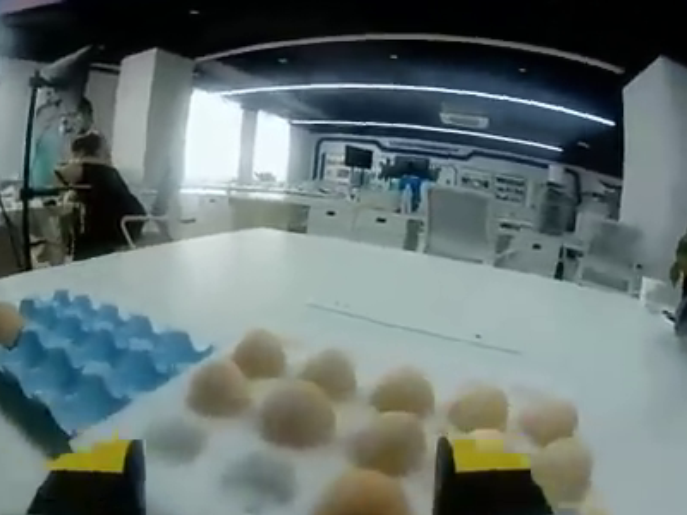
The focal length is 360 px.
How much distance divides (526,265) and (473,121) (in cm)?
456.7

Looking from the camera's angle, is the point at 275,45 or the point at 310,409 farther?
the point at 275,45

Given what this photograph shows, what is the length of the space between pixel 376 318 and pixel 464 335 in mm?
117

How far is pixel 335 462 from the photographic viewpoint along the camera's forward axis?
0.529 ft

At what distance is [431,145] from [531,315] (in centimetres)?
680.0

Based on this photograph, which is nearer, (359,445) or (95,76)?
(359,445)

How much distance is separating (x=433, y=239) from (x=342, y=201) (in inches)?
38.41

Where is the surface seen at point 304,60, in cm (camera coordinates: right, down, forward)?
(-42.7, -261.4, 427.9)

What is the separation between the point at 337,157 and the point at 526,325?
6266 mm

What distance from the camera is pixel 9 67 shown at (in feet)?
8.127

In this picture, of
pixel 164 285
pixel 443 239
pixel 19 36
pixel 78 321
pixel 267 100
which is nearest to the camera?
pixel 78 321

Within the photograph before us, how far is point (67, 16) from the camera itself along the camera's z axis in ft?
7.540

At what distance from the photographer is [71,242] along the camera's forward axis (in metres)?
1.879

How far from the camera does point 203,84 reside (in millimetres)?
4855

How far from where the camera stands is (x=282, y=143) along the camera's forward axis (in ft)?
20.241

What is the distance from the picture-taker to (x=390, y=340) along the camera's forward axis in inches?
15.72

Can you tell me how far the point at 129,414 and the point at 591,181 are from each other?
861.9 cm

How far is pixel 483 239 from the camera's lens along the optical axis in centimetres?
188.1

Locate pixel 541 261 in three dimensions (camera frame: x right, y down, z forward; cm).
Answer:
(137.6, 1.5, 223.0)

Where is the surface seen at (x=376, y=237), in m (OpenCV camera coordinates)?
(0.251, -0.146, 2.685)

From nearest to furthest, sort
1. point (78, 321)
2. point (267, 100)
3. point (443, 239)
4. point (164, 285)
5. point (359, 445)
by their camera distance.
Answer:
point (359, 445) < point (78, 321) < point (164, 285) < point (443, 239) < point (267, 100)

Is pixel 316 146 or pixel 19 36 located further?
pixel 316 146

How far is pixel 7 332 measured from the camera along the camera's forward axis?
0.623 feet
